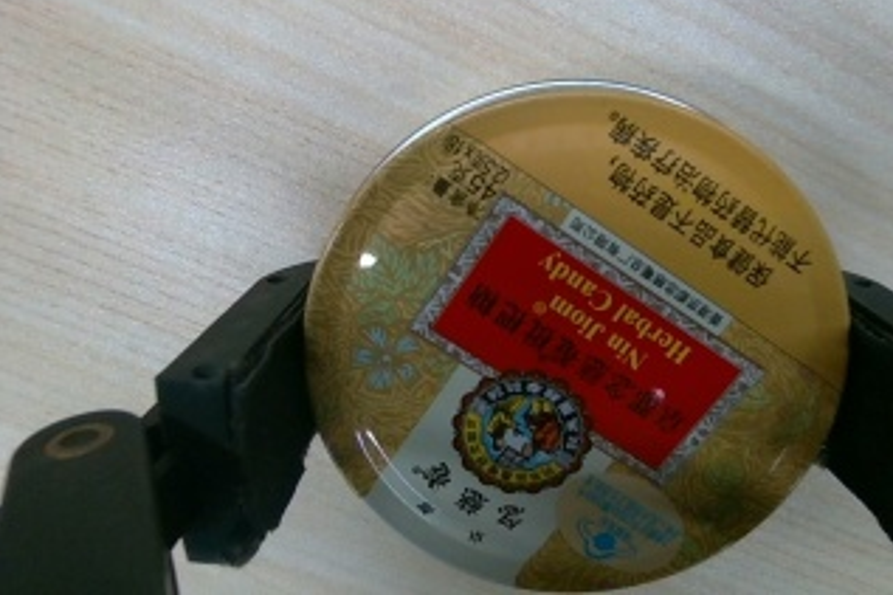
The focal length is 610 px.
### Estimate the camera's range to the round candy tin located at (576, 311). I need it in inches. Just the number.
2.6

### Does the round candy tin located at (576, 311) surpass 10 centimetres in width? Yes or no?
no

